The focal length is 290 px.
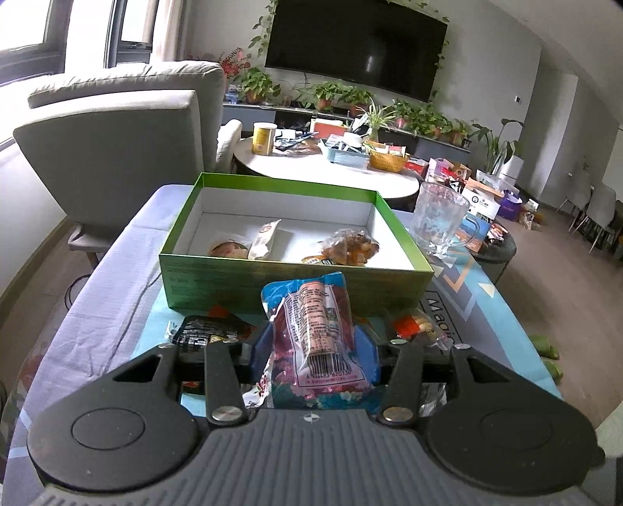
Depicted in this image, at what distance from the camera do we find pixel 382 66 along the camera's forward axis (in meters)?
2.174

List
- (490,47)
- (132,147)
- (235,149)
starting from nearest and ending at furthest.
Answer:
1. (132,147)
2. (235,149)
3. (490,47)

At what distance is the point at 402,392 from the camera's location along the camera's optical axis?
0.225ft

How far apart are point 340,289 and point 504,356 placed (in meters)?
0.277

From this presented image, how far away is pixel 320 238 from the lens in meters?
0.428

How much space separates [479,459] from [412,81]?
2.982 meters

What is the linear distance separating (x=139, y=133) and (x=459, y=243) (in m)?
0.703

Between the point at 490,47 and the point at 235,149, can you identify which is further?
the point at 490,47

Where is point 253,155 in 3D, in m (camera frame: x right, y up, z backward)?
(-0.210, 0.389, -1.018)

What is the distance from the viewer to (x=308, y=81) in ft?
7.425

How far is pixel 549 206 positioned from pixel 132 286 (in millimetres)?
5031

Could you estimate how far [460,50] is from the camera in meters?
2.056

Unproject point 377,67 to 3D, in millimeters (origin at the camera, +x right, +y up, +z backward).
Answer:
(607, 1748, -2180)

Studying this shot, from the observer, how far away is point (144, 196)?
71.3cm

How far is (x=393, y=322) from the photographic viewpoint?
0.982 ft

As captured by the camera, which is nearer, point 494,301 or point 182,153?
point 494,301

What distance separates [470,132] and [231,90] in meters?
2.425

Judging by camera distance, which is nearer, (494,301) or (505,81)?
(494,301)

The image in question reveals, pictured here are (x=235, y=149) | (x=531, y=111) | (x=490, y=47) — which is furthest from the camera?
(x=531, y=111)

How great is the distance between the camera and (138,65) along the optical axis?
50.5cm

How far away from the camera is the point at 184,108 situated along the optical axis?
1.599ft

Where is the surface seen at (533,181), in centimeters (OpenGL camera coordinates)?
(331.9, 116.3, -328.6)

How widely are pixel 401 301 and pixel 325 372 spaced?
20.2cm
